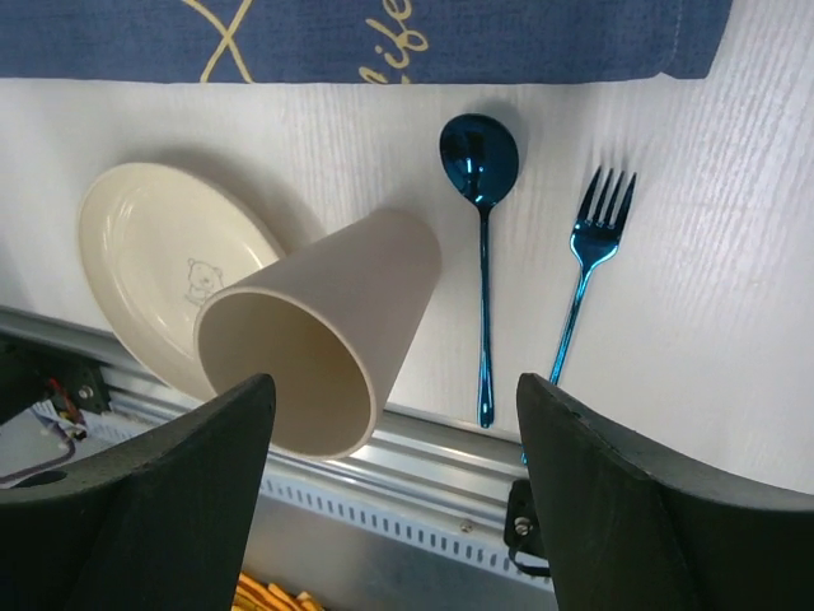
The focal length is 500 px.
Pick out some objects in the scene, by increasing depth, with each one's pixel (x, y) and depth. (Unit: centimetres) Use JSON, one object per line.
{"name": "beige cup", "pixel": [333, 322], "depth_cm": 18.0}
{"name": "blue metallic spoon", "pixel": [478, 154], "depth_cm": 23.5}
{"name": "blue metallic fork", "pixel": [595, 237], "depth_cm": 25.2}
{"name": "dark blue cloth", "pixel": [162, 41], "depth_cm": 28.6}
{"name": "beige plate", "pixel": [157, 241], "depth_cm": 37.4}

